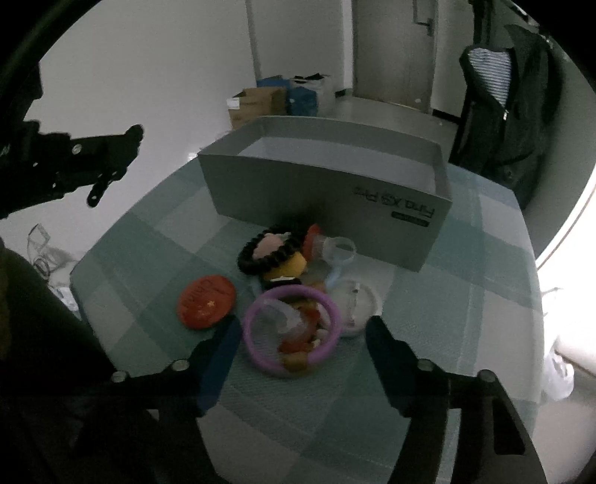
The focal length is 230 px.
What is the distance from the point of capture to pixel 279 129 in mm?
213

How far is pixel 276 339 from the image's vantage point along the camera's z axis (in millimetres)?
126

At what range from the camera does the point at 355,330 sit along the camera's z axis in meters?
0.124

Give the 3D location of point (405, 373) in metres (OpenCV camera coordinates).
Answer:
(0.035, 0.040, 0.067)

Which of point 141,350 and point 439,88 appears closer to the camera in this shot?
point 141,350

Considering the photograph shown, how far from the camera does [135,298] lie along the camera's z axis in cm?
14.5

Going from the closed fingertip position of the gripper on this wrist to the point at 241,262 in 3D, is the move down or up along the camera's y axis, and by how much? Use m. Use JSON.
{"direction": "up", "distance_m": 0.034}

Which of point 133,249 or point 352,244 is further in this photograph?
point 133,249

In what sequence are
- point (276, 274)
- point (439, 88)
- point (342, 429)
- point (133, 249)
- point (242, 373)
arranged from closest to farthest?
point (342, 429), point (242, 373), point (276, 274), point (133, 249), point (439, 88)

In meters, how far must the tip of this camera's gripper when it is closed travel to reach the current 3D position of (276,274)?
0.032

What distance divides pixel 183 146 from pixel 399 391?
118.6 cm

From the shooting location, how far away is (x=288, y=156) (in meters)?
0.232

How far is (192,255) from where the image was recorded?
17.0 centimetres

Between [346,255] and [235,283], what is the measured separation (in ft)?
0.253

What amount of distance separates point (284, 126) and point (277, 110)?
37.81 inches

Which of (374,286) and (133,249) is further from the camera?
(133,249)

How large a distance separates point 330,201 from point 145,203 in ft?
0.750

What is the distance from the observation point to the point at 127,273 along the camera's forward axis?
16.2cm

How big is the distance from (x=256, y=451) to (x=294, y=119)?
10.36 inches

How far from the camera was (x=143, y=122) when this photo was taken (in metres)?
0.662

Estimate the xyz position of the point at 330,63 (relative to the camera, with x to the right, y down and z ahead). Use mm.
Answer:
(248, -1804, 1550)

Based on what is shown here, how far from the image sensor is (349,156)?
0.205 meters

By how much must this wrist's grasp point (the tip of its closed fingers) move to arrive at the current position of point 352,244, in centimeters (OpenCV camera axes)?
(2.9, -4.5, 1.1)

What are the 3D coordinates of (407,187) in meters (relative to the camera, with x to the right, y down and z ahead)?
(0.055, -0.038, 0.109)

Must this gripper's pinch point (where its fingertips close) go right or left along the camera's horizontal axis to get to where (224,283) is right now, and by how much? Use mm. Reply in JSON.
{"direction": "left", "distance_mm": 53}

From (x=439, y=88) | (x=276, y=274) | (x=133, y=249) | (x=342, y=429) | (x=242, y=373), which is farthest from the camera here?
(x=439, y=88)

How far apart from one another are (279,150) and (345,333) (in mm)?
199
